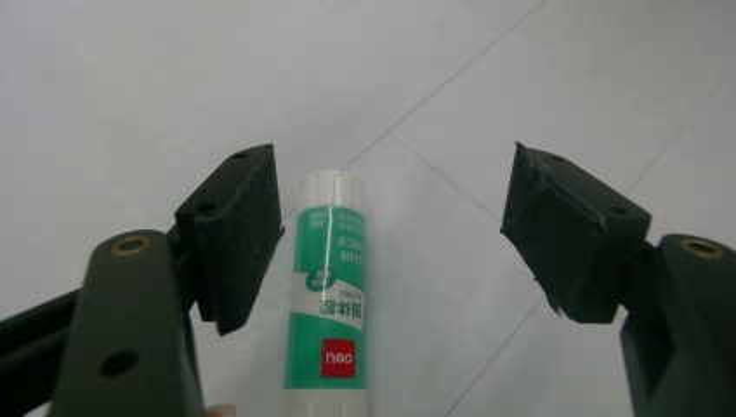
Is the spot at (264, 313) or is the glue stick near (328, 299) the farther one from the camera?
The spot at (264, 313) is the more distant one.
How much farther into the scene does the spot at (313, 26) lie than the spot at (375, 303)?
Estimated 6.5 centimetres.
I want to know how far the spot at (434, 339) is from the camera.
13.2 centimetres.
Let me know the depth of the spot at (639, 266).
I'd estimate 7.4 centimetres.
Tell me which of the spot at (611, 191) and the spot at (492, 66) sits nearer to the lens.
The spot at (611, 191), I think.
